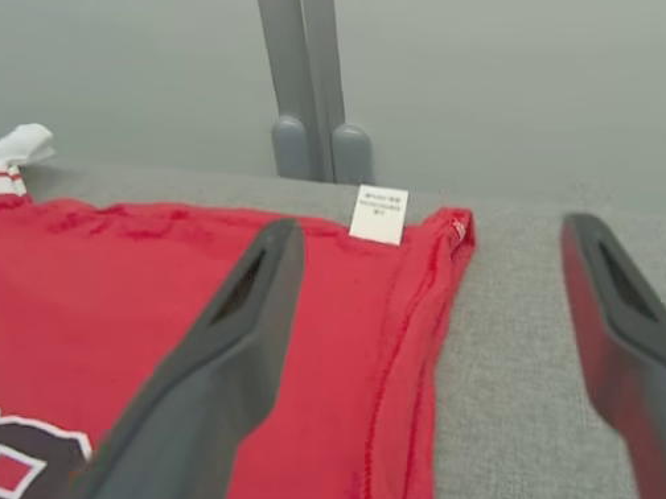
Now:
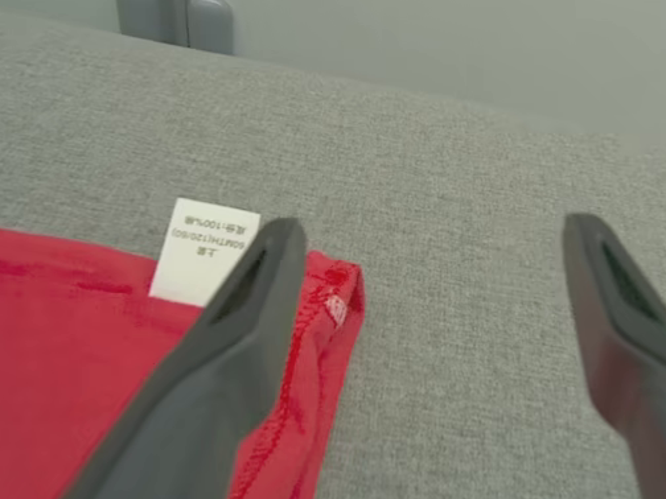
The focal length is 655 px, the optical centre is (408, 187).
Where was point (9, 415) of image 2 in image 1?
out of view
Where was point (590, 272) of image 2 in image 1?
on the gripper
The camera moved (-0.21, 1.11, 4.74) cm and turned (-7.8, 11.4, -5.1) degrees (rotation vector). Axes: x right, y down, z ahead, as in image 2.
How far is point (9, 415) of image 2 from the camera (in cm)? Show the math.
Match in image 1: out of view, so can't triangulate
Depth by eye ~ 16.7 cm
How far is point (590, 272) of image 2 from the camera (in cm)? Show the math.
Match in image 1: it moves with the camera, so can't triangulate
Depth by eye ~ 9.5 cm
